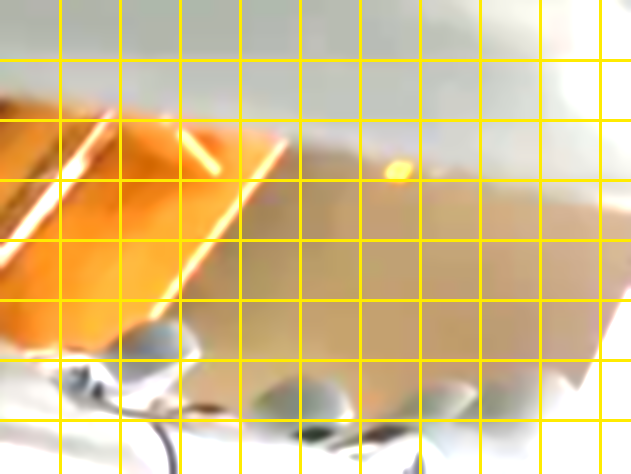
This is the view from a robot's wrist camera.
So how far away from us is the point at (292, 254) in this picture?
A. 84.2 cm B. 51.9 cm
B
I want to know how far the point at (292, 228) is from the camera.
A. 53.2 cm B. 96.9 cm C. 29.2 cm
A
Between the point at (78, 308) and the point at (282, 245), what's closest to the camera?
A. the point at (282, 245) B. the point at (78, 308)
B
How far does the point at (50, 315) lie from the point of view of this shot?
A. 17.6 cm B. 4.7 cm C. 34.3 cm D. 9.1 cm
C
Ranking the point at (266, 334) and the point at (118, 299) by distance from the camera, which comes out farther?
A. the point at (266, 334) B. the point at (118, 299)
A
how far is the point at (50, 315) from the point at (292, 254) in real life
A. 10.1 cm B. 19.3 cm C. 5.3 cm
B
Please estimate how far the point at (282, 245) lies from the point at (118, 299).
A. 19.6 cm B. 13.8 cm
A
